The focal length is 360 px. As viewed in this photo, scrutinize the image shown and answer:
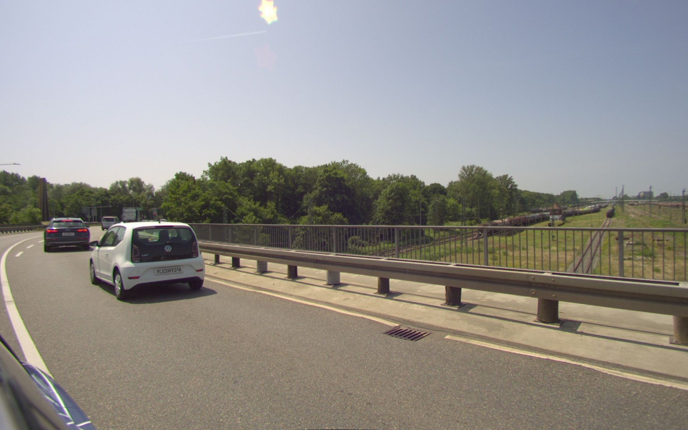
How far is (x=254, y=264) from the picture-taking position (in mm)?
10535

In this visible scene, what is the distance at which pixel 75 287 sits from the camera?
8.25 metres

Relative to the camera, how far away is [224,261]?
6714 mm

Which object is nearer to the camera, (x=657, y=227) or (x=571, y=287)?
(x=657, y=227)

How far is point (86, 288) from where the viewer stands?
7967mm

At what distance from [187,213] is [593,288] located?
6567 cm

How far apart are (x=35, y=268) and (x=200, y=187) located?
69871 millimetres

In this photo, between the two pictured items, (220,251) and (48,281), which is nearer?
(220,251)

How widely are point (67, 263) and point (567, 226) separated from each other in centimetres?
1561

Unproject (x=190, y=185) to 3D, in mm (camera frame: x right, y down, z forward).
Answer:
(-31525, -5904, 76231)

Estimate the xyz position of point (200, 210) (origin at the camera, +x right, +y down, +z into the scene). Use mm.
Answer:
(-27263, -695, 70270)

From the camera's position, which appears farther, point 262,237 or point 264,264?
point 262,237

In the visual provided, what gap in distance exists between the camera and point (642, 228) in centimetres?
601

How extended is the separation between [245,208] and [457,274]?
153ft

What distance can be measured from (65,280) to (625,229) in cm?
1252

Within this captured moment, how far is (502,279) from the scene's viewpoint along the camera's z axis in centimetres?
4629

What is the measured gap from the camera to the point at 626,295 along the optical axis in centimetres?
3622

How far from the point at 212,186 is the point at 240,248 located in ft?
242

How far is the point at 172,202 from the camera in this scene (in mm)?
72480

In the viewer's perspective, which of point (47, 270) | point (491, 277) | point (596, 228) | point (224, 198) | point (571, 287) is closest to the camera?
point (596, 228)

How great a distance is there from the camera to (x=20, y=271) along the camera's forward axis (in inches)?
432

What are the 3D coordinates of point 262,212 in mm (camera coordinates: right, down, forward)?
(-17111, -268, 79835)

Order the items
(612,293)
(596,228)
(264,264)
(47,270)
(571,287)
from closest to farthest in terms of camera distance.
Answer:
(596,228) → (264,264) → (47,270) → (612,293) → (571,287)
